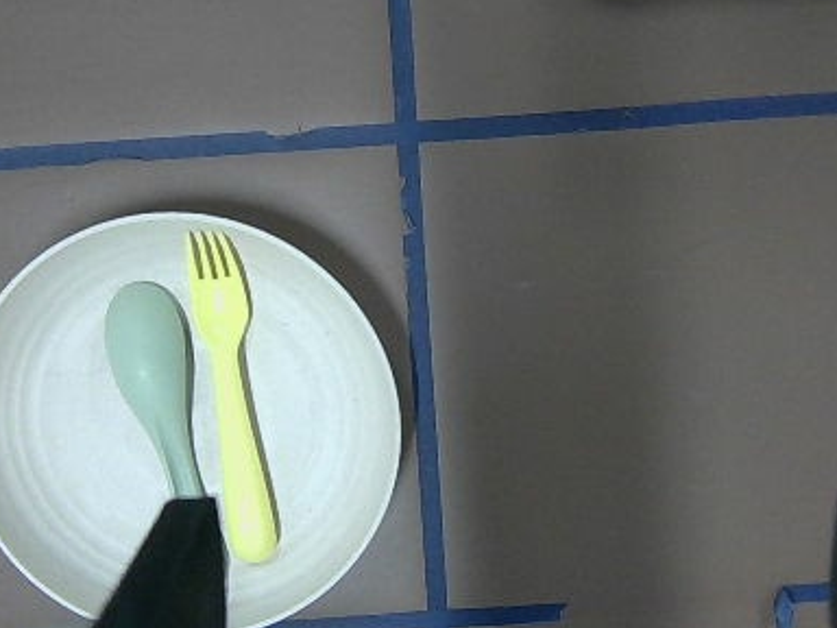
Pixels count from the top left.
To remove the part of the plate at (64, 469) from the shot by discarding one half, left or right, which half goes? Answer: Left
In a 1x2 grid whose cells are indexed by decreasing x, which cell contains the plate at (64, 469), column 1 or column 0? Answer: Column 1
